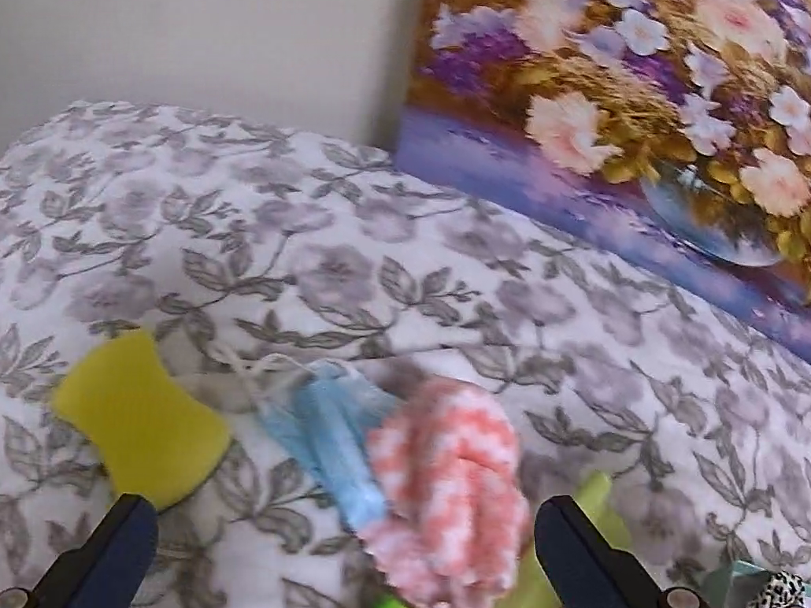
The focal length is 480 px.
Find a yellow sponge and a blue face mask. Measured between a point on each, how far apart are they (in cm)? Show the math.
Yellow sponge: at (141, 428), depth ≈ 24.3 cm
Blue face mask: at (336, 447), depth ≈ 24.7 cm
Difference across the image ≈ 10.5 cm
Depth difference = 24.7 - 24.3 = 0.4 cm
Straight-line distance = sqrt(difference across the image^2 + depth difference^2) = sqrt(10.5^2 + 0.4^2) = 10.5 cm
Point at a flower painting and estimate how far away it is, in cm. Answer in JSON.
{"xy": [683, 60], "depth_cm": 25.9}
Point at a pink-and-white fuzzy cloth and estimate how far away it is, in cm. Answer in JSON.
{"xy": [450, 494], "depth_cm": 21.1}
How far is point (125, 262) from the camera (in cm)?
36.2
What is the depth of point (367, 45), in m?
0.414
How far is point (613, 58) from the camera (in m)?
0.291
